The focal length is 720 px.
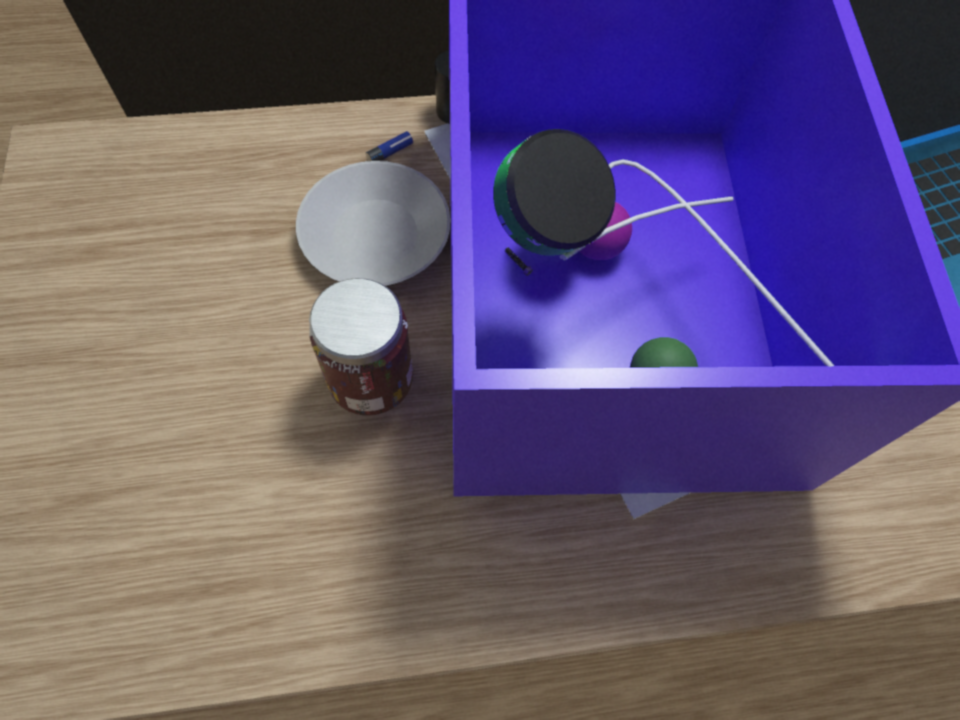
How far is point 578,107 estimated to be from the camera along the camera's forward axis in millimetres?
732

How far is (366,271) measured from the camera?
0.679 metres

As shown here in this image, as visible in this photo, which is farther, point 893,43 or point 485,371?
point 893,43

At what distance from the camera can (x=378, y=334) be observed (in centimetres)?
53.2

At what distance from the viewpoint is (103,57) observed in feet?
3.317

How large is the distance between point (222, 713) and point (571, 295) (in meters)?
1.113

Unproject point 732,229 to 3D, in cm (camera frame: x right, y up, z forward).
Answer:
(25.0, 12.9, 71.7)

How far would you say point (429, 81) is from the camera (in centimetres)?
112.7

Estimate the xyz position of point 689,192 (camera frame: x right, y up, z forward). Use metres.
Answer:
(0.213, 0.170, 0.735)

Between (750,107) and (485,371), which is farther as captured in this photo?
(750,107)

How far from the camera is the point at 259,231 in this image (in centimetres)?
70.3

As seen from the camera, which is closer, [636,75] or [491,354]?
[491,354]

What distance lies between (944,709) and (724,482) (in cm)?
119.4

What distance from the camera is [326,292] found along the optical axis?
1.790ft

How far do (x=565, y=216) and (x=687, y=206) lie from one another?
16.0 centimetres

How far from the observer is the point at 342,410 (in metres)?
0.625

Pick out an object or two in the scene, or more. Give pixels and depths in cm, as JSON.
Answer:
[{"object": "battery", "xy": [390, 147], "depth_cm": 73.8}, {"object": "jar", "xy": [362, 345], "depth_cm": 52.7}]

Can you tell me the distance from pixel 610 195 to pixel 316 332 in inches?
9.24
